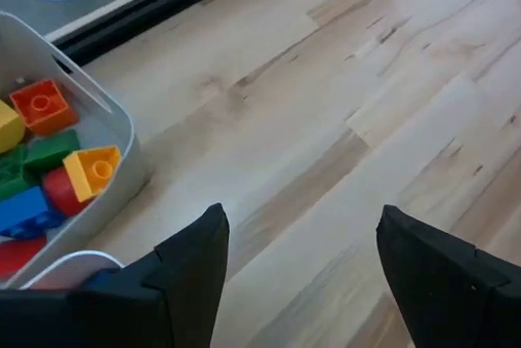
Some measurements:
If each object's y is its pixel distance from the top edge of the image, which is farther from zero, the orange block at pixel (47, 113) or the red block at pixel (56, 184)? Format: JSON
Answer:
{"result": "the red block"}
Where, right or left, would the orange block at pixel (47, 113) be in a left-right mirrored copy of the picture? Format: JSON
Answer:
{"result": "right"}
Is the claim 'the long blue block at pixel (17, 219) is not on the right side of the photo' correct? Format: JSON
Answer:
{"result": "yes"}
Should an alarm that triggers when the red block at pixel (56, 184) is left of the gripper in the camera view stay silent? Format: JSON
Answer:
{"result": "no"}
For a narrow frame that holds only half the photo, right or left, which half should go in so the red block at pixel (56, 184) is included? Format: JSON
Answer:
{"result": "left"}
